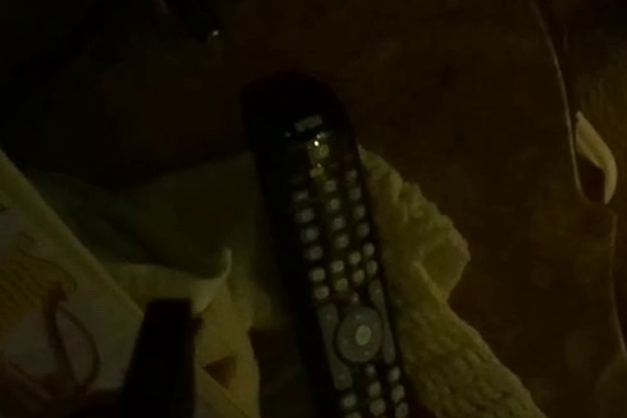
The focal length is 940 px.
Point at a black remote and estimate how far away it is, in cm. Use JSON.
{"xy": [310, 169], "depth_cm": 38.9}
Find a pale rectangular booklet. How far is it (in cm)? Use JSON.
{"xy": [3, 309], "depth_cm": 41.1}
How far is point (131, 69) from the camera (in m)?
0.441
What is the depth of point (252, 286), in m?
0.403
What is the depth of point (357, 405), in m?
0.414
